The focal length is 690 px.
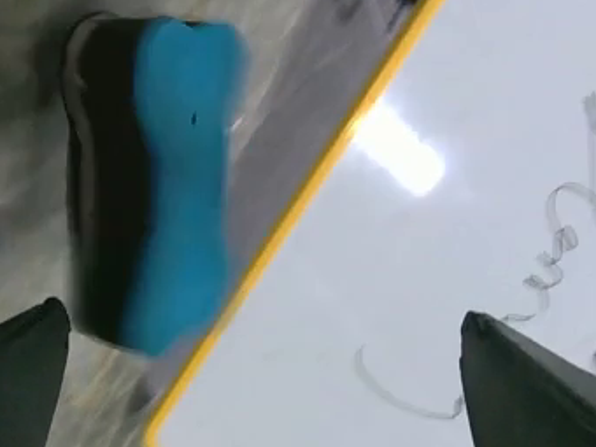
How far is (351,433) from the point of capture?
14.22 inches

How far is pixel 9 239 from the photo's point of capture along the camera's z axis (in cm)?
16.1

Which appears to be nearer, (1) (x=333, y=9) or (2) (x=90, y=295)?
(2) (x=90, y=295)

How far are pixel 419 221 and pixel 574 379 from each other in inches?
7.58

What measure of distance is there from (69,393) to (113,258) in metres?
0.130

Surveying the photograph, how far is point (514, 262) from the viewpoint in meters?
0.323

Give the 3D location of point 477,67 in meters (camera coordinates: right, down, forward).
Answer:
(0.067, -0.059, 0.260)

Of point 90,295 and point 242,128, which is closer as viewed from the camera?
point 90,295

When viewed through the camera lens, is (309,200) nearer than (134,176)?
No

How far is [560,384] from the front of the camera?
100 mm

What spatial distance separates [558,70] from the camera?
27.0 cm

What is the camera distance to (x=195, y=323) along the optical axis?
0.156 m

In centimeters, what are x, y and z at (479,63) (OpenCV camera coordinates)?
(6.8, -6.0, 25.9)

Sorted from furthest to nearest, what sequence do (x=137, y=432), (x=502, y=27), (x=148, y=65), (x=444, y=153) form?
(x=137, y=432), (x=444, y=153), (x=502, y=27), (x=148, y=65)

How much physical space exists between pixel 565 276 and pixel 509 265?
3.7cm

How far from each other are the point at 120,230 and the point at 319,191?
5.57 inches

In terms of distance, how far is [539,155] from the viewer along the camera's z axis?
291 millimetres

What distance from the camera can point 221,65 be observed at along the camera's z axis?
0.474ft

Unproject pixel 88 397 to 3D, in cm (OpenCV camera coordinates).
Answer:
(-8.3, 6.9, 27.0)

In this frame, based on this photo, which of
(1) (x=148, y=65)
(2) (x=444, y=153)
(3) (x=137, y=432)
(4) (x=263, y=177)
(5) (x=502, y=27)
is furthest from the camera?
(3) (x=137, y=432)

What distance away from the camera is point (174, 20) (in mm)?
130

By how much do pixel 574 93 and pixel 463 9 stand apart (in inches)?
2.63

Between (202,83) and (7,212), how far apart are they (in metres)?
0.055
